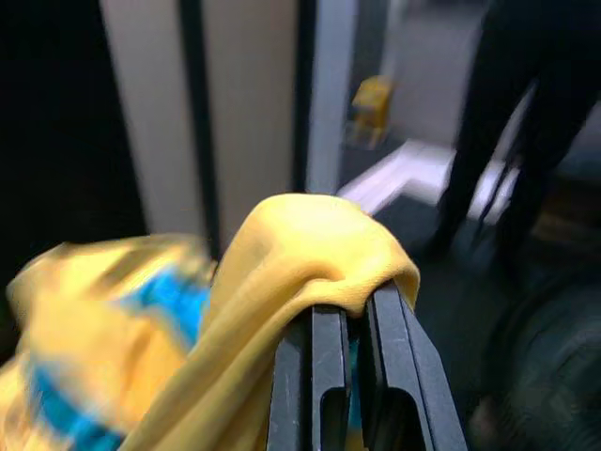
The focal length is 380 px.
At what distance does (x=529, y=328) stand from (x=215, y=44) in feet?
2.458

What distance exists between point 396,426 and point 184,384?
5.6cm

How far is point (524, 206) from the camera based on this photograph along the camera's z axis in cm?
109.2

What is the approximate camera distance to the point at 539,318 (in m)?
0.483

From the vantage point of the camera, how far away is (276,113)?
3.164 feet

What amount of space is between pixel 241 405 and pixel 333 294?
1.61 inches

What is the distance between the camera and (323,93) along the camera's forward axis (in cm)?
103.5

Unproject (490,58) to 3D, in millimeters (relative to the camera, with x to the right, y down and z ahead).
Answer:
(471, -410, 934)

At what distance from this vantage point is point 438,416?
0.063 m

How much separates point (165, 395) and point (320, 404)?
59mm

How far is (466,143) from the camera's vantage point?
1.071 meters

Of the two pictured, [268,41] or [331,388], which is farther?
[268,41]

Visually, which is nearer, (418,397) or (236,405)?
(418,397)

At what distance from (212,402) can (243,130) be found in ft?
2.856

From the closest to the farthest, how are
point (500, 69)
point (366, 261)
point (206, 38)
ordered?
1. point (366, 261)
2. point (206, 38)
3. point (500, 69)

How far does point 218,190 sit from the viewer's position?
0.935 metres

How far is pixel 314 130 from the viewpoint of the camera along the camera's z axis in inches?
42.01

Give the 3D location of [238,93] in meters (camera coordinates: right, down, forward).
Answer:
(-0.144, -0.296, 0.862)

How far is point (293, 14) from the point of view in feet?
2.893

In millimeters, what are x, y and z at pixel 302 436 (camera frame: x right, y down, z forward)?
(0, 35, 62)

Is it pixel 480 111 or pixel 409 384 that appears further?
pixel 480 111

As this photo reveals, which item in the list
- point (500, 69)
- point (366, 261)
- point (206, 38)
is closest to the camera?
point (366, 261)

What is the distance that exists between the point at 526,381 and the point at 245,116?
75.0 centimetres
